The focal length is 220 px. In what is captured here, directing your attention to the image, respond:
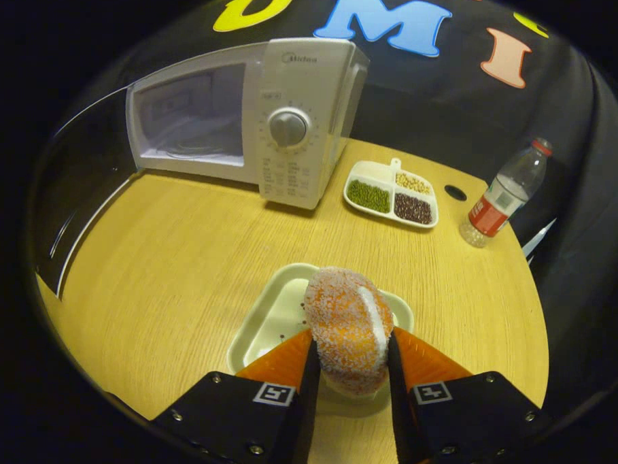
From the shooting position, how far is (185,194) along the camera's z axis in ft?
1.07

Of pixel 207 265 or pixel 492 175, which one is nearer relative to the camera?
pixel 207 265

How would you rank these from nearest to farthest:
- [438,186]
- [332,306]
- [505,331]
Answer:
[332,306] → [505,331] → [438,186]

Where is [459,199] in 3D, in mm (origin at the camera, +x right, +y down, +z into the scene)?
(306, -82, 363)

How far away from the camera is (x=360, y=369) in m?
0.10

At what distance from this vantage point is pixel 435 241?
0.928 ft

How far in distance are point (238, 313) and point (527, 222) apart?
0.88m

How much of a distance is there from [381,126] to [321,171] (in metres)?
0.39

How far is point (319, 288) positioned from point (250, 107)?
9.13 inches

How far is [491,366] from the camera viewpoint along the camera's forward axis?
0.14 m

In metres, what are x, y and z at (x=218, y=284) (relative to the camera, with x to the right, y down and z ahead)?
(-0.106, 0.065, 0.226)

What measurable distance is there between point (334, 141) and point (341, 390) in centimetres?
29.1

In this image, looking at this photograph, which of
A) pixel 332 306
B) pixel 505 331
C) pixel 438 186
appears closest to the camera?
pixel 332 306

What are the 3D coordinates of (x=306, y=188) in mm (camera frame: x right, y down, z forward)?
(-5, -62, 265)

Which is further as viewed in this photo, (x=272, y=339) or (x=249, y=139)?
(x=249, y=139)

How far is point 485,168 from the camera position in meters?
0.46

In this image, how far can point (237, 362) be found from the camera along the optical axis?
167mm

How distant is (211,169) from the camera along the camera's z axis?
31.5 centimetres

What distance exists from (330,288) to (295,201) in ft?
0.59

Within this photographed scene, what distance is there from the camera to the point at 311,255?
0.857 ft

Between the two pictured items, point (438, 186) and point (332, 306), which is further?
point (438, 186)

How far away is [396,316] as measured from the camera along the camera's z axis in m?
0.21

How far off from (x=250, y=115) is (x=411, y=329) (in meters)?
0.33
